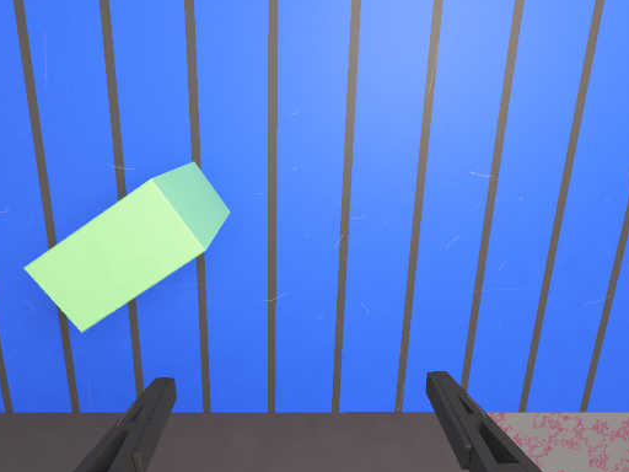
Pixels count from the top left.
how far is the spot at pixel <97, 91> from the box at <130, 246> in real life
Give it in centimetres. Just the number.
13.3
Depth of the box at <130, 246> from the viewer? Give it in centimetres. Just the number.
20.6
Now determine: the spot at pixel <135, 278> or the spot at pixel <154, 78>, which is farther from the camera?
spot at pixel <154, 78>
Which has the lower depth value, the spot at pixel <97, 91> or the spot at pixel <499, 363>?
spot at pixel <97, 91>
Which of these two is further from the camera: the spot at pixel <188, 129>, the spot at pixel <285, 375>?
spot at pixel <285, 375>
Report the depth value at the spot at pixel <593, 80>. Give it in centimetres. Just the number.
29.8
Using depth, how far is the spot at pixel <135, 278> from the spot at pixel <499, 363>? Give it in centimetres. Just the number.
28.3
